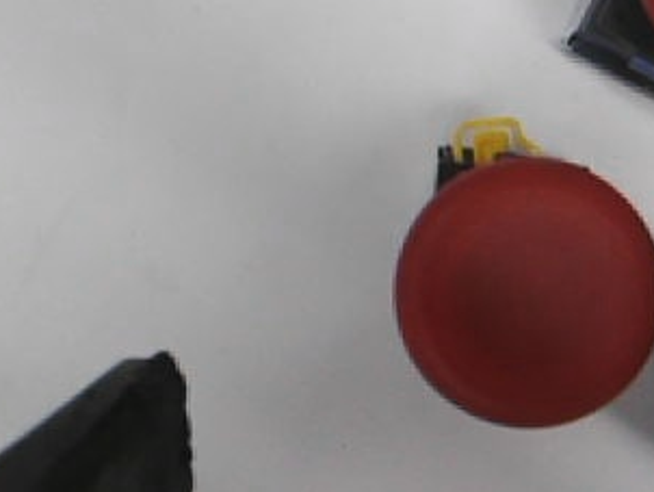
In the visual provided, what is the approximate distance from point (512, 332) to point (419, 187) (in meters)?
0.078

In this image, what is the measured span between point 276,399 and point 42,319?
5.1cm

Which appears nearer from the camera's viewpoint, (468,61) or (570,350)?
(570,350)

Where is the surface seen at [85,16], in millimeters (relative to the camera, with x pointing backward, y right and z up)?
(-225, -49, 48)

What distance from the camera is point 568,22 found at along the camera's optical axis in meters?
0.215

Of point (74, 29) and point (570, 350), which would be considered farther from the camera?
point (74, 29)

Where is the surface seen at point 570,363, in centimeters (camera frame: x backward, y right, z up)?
(-14.9, 3.4, -1.7)

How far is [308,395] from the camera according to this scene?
23.0 cm

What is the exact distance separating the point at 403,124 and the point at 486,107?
0.058 ft

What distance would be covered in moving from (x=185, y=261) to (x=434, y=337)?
91mm

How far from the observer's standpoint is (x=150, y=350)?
231mm

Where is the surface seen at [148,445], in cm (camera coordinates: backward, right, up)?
(-11.1, -1.7, -2.0)

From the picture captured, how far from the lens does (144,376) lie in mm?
117

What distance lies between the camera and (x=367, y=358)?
228mm

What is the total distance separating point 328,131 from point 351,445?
6.7cm

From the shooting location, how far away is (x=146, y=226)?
0.229 metres

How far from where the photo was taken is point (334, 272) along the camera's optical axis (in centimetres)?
22.6

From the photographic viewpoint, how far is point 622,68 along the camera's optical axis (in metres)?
0.199

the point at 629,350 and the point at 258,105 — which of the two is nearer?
the point at 629,350

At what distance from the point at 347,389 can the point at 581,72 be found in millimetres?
83

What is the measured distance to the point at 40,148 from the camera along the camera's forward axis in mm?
229
